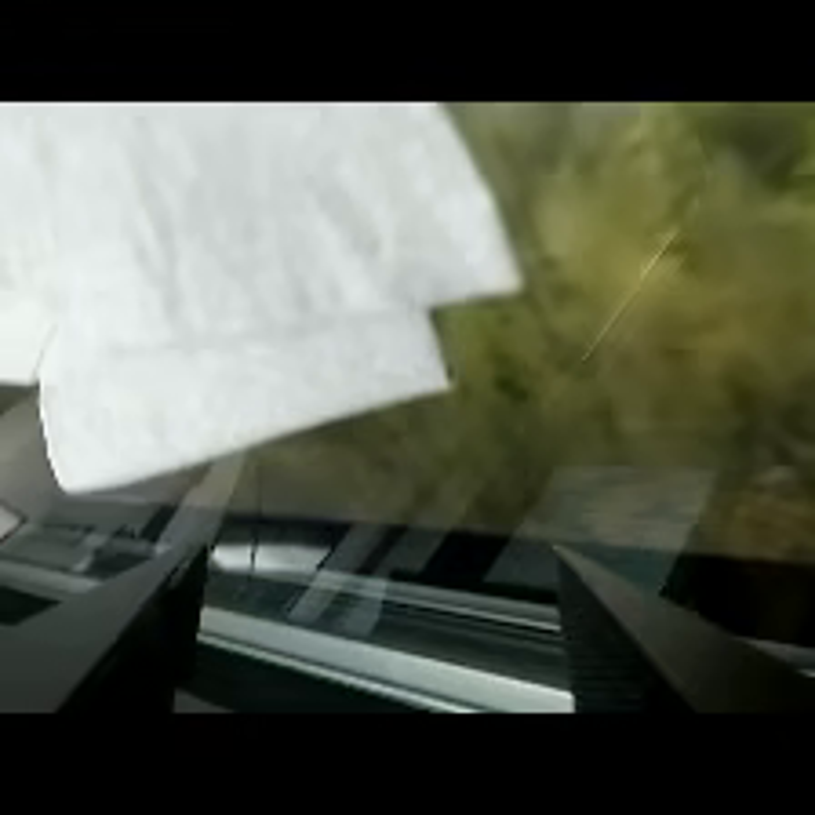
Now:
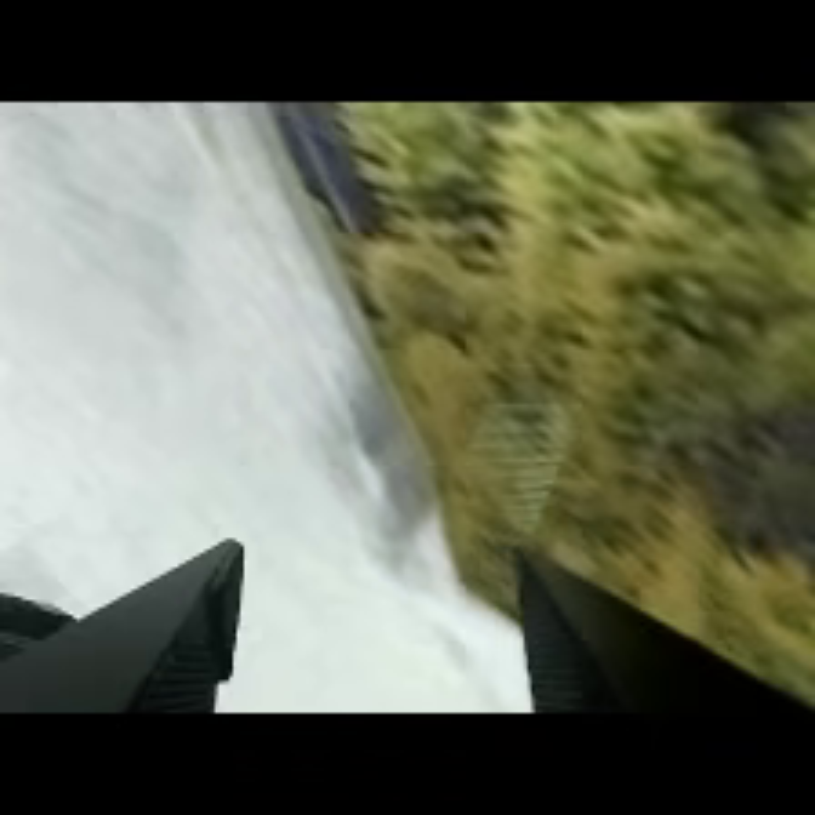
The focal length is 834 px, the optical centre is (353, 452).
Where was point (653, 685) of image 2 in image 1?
on the gripper
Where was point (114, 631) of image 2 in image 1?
on the gripper
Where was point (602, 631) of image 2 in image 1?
on the gripper
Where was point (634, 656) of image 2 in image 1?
on the gripper
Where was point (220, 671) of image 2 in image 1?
on the gripper
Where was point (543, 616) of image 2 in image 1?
on the gripper
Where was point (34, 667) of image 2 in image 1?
on the gripper
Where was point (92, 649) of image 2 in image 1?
on the gripper
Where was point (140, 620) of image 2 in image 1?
on the gripper
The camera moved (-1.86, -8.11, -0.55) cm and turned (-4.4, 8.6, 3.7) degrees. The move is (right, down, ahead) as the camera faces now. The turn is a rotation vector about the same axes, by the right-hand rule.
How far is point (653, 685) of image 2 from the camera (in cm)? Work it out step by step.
Match in image 1: it moves with the camera, so can't triangulate
Depth by eye ≈ 10.5 cm
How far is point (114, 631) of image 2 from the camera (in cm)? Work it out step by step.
Match in image 1: it moves with the camera, so can't triangulate
Depth by eye ≈ 11.9 cm
